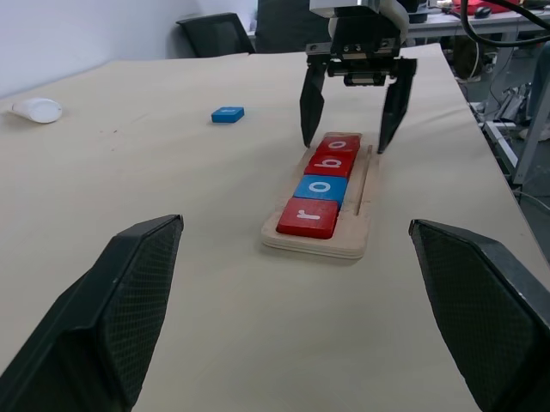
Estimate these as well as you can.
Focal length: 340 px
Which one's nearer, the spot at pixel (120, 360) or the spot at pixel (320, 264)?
the spot at pixel (120, 360)
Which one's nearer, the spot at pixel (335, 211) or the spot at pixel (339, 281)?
the spot at pixel (339, 281)
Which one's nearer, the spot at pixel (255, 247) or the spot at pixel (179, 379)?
the spot at pixel (179, 379)
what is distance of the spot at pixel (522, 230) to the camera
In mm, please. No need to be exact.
180mm
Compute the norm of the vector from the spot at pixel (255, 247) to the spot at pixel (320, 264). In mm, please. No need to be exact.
40mm
